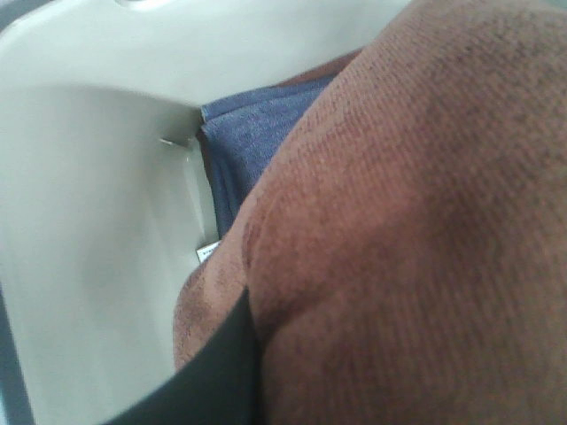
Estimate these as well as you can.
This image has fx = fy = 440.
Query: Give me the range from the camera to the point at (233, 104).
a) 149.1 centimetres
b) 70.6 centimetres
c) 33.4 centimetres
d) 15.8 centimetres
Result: c)
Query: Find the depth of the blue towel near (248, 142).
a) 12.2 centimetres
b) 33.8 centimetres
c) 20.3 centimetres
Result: b)
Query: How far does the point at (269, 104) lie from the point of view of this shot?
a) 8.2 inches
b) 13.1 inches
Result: b)
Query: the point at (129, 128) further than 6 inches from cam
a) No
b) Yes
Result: b)
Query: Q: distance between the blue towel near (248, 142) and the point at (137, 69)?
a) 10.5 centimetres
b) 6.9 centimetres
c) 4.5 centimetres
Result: a)
